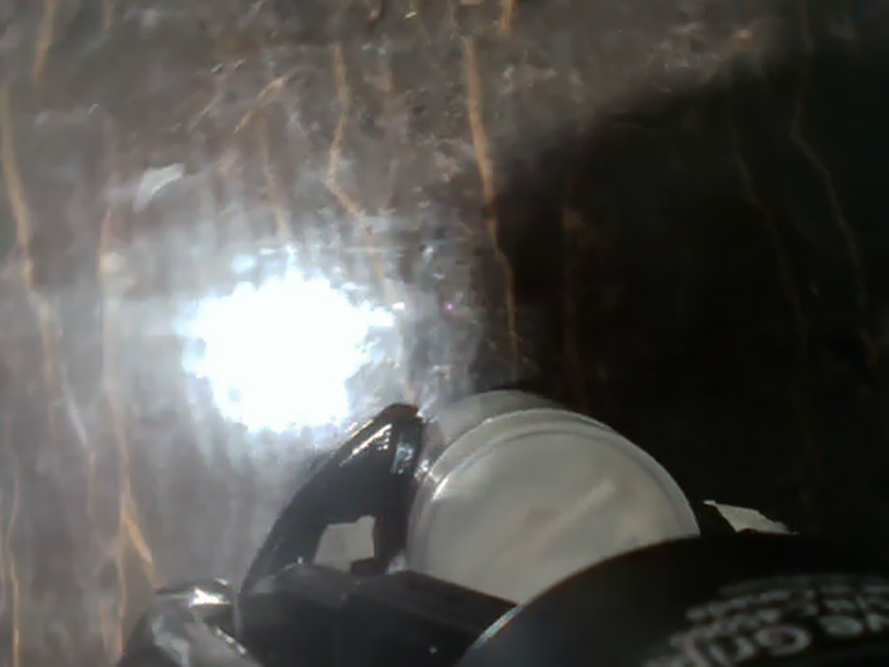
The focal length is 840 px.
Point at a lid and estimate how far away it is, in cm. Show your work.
Location: (545, 497)
Opposite edges: (408, 547), (646, 455)
Size in the image = √((646 − 408)² + (547 − 455)²) = 255 px
Physical size ≈ 6.0 cm
Depth = focal length × physical size / size in the image = 840 × 6.0 / 255 = 19.8 cm
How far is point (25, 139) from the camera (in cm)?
26.4
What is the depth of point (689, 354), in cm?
26.7
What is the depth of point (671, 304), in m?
0.266
